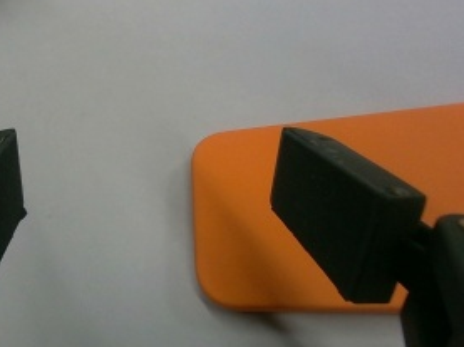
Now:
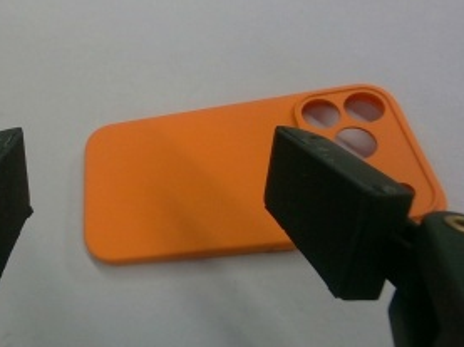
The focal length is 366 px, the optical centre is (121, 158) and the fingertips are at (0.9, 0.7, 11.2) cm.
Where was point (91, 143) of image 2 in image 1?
[198, 153]
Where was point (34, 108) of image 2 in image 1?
[122, 108]
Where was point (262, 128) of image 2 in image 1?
[437, 142]
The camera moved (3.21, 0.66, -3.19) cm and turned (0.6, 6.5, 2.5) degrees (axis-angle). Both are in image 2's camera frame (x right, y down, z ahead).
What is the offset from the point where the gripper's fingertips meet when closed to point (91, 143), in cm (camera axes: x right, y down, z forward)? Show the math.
Match in image 1: (198, 153)
Lens distortion: small
Corrected for the turn = (198, 153) rotated by (-0.6, -6.5, -2.5) degrees = (155, 154)
Shift in x = 155 - 91 = 64 px
Pixels from centre = 155 - 121 = 34 px
Depth = (focal length * move right - pixels from centre * move ahead) / shift = (366 * 3.21 - 34 * (-3.19)) / 64 = (1174.86 - (-108.46)) / 64 = 1283.32 / 64 = 20.1 cm
Right of the camera = (x - centre x) * depth / focal length = (91 - 121) * 20.1 / 366 = -1.6 cm
Down from the camera = (y - centre y) * depth / focal length = (143 - 158) * 20.1 / 366 = -0.8 cm
From the fingertips = (right, down, depth) - fingertips = (-1.6, -0.8, 20.1) - (0.9, 0.7, 11.2) = (-2.5, -1.5, 8.9) cm
Would the fingertips close on that exact spot? no
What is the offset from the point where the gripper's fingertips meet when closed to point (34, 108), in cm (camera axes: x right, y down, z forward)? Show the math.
Match in image 1: (122, 108)
Lens distortion: small
Corrected for the turn = (122, 108) rotated by (-0.6, -6.5, -2.5) degrees = (78, 113)
Shift in x = 78 - 34 = 44 px
Pixels from centre = 78 - 121 = -43 px
Depth = (focal length * move right - pixels from centre * move ahead) / shift = (366 * 3.21 - (-43) * (-3.19)) / 44 = (1174.86 - 137.17) / 44 = 1037.69 / 44 = 23.6 cm
Right of the camera = (x - centre x) * depth / focal length = (34 - 121) * 23.6 / 366 = -5.6 cm
Down from the camera = (y - centre y) * depth / focal length = (108 - 158) * 23.6 / 366 = -3.2 cm
From the fingertips = (right, down, depth) - fingertips = (-5.6, -3.2, 23.6) - (0.9, 0.7, 11.2) = (-6.5, -3.9, 12.4) cm
Would the fingertips close on that exact spot? no
